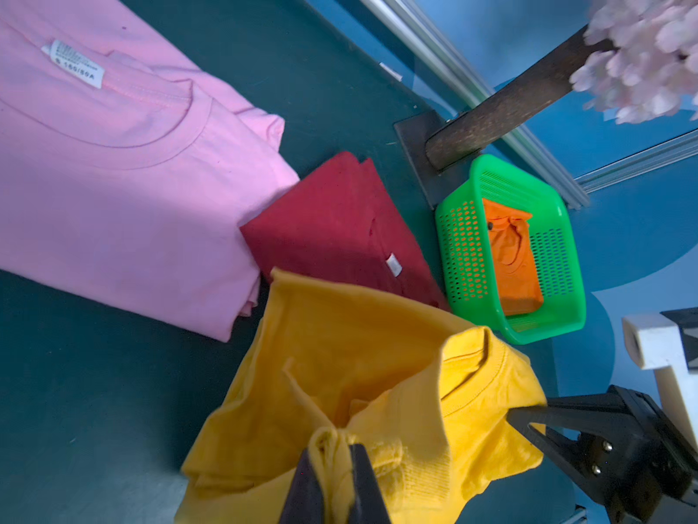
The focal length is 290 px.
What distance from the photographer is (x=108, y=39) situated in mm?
234

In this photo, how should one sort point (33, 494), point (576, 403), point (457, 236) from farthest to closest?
1. point (457, 236)
2. point (576, 403)
3. point (33, 494)

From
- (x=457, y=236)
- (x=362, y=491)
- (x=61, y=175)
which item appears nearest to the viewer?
(x=362, y=491)

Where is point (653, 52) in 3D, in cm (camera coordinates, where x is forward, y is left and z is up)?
(27.1, -26.8, 17.3)

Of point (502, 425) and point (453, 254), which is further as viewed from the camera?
point (453, 254)

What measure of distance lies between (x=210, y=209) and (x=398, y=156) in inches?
11.83

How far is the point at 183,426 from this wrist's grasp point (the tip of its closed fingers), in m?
0.197

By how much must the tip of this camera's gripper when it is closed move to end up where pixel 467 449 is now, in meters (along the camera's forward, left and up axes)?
(0.156, -0.104, -0.097)

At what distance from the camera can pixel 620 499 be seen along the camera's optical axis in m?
0.205

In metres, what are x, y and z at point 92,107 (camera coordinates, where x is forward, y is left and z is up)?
(0.221, 0.196, 0.110)

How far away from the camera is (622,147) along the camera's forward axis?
703 mm

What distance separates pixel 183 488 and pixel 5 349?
5.91 inches

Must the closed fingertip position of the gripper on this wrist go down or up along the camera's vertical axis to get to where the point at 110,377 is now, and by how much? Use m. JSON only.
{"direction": "down", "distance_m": 0.025}

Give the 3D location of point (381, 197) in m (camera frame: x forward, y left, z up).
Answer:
(0.398, -0.043, 0.080)

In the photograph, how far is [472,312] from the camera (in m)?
0.420

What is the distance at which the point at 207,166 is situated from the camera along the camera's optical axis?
0.260 metres

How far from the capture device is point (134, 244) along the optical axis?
219 millimetres

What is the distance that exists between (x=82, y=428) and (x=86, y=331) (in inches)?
2.41

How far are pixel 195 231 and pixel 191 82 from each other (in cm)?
13.0

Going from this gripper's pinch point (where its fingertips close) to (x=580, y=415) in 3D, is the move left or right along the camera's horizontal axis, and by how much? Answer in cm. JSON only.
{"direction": "right", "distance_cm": 18.2}

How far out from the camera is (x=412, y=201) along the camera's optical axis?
0.454 meters

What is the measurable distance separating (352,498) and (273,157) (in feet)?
0.952

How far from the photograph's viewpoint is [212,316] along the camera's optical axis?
0.239 meters

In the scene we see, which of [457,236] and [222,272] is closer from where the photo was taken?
[222,272]

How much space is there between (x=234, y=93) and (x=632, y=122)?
0.415m

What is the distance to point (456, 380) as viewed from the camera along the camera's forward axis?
208mm

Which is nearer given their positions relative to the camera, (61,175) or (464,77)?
(61,175)
